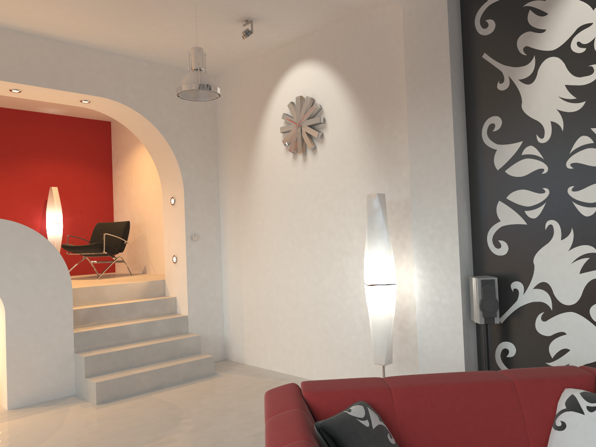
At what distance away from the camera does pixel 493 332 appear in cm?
386

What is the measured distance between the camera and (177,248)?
6.15 m

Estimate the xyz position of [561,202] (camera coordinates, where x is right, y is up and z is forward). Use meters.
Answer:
(1.79, 0.14, 3.51)

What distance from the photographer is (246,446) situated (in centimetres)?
363

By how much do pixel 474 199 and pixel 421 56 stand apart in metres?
1.20

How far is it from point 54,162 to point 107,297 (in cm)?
314

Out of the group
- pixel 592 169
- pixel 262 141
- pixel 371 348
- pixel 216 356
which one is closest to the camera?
pixel 592 169

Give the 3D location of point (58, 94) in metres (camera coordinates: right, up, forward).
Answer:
(-2.43, 1.31, 5.25)

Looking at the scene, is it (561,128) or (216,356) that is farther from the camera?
(216,356)

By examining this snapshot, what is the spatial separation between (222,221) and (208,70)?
1.83 metres

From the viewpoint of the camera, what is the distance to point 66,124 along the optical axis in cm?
807

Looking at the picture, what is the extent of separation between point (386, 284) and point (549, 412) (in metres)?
1.78

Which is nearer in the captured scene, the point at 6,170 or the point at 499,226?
the point at 499,226

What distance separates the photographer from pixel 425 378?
8.32ft

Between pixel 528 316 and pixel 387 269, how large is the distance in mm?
1061

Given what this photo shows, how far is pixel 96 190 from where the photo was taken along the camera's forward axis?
8347 mm

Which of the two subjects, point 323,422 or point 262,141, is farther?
point 262,141

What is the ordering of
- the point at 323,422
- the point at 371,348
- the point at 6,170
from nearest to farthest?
the point at 323,422 → the point at 371,348 → the point at 6,170

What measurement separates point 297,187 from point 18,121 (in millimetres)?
4794

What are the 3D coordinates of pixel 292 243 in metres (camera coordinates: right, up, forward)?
(-0.06, -0.21, 5.44)

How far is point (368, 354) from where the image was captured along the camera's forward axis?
4718 millimetres

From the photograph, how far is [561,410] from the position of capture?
2.31 meters

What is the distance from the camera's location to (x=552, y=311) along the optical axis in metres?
3.56
